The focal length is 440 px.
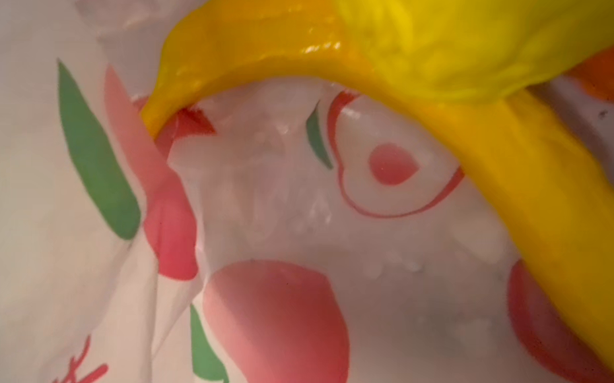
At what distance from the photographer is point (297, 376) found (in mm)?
174

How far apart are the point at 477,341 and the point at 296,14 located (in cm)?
12.3

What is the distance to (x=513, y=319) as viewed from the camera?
0.175m

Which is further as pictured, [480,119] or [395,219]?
[395,219]

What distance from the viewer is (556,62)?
11.7 centimetres

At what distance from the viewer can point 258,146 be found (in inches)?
6.69

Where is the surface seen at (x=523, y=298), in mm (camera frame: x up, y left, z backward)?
(-36, -71, -175)

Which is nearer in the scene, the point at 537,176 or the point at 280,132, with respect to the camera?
the point at 537,176

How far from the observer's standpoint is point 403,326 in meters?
0.175

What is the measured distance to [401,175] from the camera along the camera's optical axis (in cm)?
17.2

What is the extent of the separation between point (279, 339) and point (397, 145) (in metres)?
0.079

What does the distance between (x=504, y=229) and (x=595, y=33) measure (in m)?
0.076

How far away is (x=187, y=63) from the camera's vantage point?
15.6 centimetres

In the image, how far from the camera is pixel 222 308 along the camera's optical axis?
17.2 centimetres

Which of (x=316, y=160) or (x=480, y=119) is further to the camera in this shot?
(x=316, y=160)

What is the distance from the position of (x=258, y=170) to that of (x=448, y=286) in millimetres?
78

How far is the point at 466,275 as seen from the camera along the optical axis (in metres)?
0.174

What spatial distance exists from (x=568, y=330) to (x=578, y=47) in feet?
0.327

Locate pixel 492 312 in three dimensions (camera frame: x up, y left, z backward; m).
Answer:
(-0.041, -0.062, -0.175)

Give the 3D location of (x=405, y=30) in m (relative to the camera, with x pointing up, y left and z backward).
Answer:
(0.032, -0.019, -0.109)

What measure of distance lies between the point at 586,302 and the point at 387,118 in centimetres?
7.8
